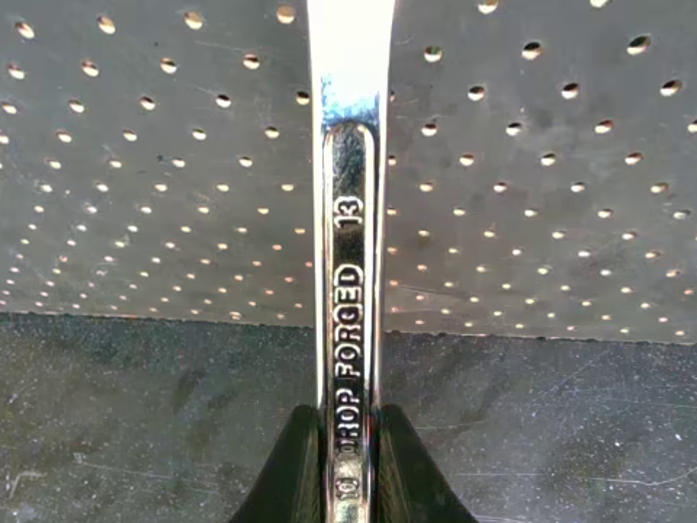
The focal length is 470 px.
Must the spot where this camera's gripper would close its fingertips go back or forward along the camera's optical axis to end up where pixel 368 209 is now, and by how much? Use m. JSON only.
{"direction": "back", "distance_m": 0.023}

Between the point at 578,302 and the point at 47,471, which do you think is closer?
the point at 578,302

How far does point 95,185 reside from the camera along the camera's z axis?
0.187 m

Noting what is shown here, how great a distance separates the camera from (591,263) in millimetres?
199

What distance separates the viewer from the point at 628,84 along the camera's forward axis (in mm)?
131

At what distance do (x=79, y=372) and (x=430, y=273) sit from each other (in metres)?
0.215

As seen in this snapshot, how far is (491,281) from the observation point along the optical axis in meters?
0.216

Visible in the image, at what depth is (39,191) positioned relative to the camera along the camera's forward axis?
0.194 metres

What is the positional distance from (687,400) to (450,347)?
11.6 centimetres

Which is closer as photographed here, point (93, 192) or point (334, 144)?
point (334, 144)

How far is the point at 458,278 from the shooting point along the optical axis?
0.711 ft

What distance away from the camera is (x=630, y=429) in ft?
0.755

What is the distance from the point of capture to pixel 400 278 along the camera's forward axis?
221mm

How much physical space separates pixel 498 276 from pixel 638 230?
0.057 metres

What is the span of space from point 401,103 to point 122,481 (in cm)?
23.2

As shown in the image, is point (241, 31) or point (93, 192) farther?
point (93, 192)

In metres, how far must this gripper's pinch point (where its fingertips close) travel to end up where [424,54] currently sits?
0.101

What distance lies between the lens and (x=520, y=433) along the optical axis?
234 mm

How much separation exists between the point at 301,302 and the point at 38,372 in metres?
0.170

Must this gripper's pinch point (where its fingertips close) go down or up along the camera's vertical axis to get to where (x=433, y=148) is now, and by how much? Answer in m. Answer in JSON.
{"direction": "up", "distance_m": 0.073}

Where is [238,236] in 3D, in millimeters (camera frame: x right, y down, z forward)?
(-48, -11, 207)

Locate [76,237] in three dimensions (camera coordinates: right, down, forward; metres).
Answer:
(-0.130, -0.012, 0.221)

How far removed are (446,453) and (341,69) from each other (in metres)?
0.211

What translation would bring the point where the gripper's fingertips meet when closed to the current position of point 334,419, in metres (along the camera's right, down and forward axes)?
(0.000, -0.008, -0.012)

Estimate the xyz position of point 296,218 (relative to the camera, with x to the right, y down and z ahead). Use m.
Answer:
(-0.021, -0.018, 0.193)

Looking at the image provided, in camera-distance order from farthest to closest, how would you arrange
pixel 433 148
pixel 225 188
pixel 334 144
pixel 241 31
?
1. pixel 225 188
2. pixel 433 148
3. pixel 241 31
4. pixel 334 144

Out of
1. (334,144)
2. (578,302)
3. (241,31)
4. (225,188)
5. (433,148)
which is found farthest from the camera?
(578,302)
